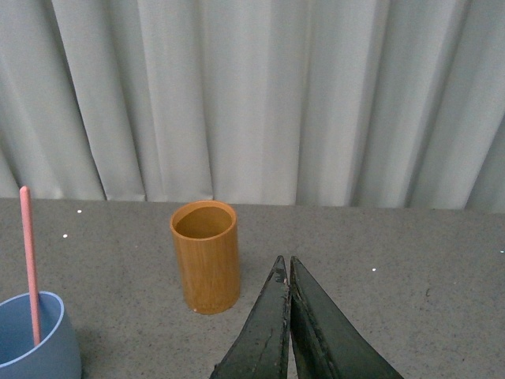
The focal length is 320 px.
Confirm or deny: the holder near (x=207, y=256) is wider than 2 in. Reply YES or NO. YES.
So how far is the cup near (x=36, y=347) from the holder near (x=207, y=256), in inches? ~6.8 in.
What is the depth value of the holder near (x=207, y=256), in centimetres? ~36.0 cm.
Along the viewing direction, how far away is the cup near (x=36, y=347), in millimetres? ~258 mm.
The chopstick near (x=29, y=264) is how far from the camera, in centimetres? ~27.0 cm.
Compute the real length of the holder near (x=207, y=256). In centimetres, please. ~15.0 cm.
